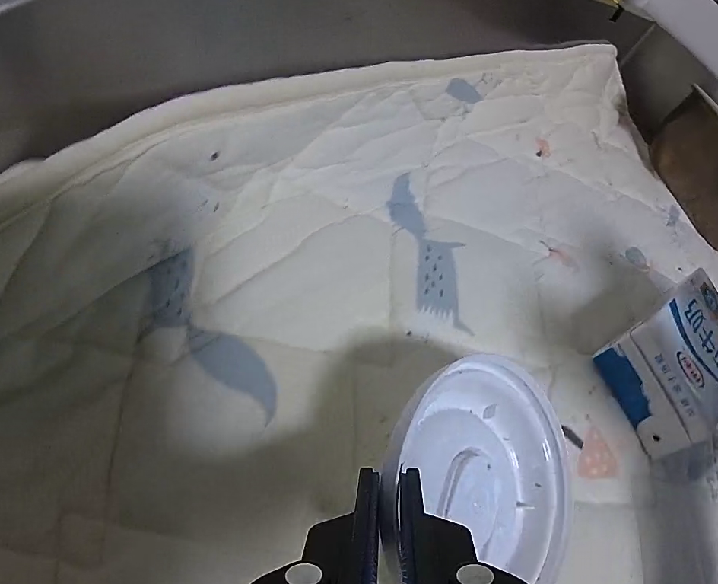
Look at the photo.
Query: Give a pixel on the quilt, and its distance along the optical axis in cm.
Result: column 97, row 299, 13.6 centimetres
